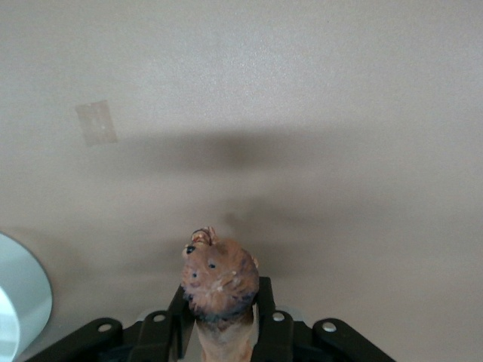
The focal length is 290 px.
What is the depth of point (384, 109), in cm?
20.9
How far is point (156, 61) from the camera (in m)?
0.198
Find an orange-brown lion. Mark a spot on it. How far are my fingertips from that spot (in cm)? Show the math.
Where the fingertips would meet: pixel (225, 294), depth ≈ 16.4 cm
Orange-brown lion: pixel (219, 278), depth ≈ 11.6 cm
Forward = object depth - fingertip depth = 11.6 - 16.4 = -4.8 cm
Right of the fingertips ≈ 0.1 cm
Down from the fingertips ≈ -2.5 cm
Straight-line distance = √(forward² + right² + down²) = √((-4.8)² + 0.1² + (-2.5)²) = 5.4 cm
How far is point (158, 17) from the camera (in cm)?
19.1
